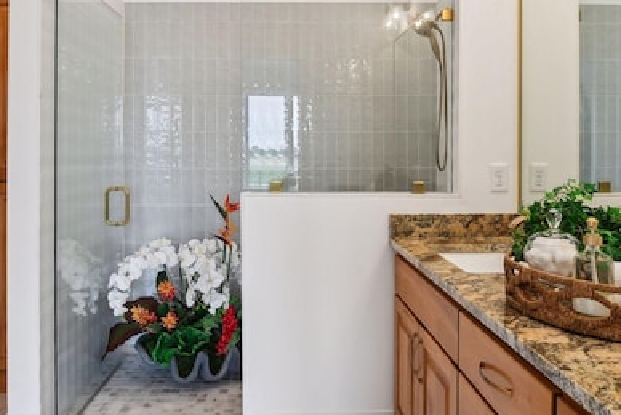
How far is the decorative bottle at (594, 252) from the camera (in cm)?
121.7
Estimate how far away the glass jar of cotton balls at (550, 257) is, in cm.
132.5
